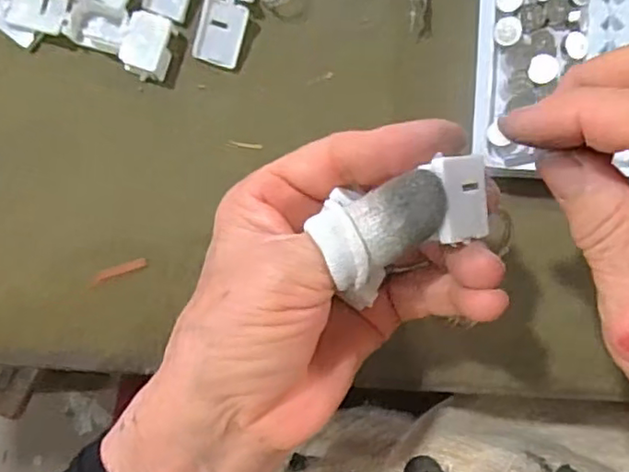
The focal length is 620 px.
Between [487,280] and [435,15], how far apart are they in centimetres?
15.4

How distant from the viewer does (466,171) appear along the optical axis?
0.643 ft

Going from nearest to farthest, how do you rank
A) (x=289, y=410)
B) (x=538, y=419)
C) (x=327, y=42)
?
(x=289, y=410)
(x=327, y=42)
(x=538, y=419)

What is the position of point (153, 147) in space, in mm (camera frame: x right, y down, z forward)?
(-73, -40, 295)

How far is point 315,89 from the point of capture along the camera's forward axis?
11.48 inches

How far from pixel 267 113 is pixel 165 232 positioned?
0.071m

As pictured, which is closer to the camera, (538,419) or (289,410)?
(289,410)

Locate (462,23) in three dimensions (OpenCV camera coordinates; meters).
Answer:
(0.069, -0.098, 0.290)

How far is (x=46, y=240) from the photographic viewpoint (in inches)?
11.46

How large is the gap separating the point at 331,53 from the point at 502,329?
0.494 feet

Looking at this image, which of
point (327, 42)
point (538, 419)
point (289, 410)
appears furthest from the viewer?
point (538, 419)

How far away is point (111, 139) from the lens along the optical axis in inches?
11.64

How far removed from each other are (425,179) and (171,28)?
0.525 feet

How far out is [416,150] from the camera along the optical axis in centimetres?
20.0

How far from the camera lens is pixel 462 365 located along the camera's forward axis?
280 millimetres

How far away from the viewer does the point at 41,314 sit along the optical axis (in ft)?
0.950

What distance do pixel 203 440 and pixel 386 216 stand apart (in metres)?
0.094

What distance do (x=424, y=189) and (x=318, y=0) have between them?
0.481 feet

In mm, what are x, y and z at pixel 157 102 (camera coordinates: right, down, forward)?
(-71, -61, 296)

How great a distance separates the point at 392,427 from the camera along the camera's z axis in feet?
1.017

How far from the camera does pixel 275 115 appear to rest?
11.44 inches

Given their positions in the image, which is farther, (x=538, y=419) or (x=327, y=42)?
(x=538, y=419)
